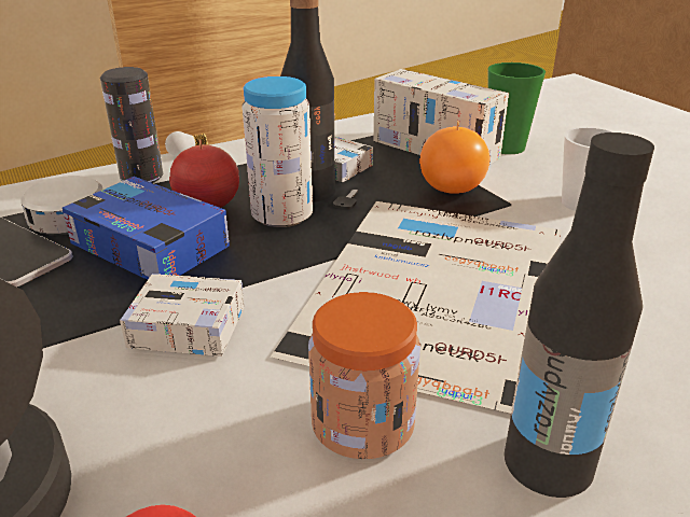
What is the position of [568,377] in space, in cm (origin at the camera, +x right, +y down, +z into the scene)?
(12.7, 6.8, 37.8)

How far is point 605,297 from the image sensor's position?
0.35 m

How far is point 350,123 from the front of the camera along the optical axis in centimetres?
101.0

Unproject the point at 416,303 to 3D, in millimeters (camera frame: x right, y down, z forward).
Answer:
(65, 41, 607)

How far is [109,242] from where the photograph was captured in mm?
652

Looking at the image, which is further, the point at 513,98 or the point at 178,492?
the point at 513,98

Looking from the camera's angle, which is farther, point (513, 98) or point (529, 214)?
point (513, 98)

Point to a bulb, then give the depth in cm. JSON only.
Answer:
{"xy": [182, 142], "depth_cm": 88.0}

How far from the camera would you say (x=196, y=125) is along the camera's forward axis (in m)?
2.49

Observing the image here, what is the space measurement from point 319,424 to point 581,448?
169mm

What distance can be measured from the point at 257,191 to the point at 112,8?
5.787 ft

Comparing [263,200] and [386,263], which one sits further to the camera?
[263,200]

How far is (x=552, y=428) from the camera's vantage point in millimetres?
401

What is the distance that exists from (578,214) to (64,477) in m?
0.35

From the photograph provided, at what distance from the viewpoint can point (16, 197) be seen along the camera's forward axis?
0.80 metres

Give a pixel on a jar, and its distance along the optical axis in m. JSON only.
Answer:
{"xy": [363, 374], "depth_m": 0.413}

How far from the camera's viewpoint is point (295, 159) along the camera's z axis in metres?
0.69

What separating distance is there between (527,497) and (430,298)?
221mm

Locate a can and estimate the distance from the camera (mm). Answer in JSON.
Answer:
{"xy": [132, 123], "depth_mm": 773}

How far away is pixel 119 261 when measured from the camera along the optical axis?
656 mm
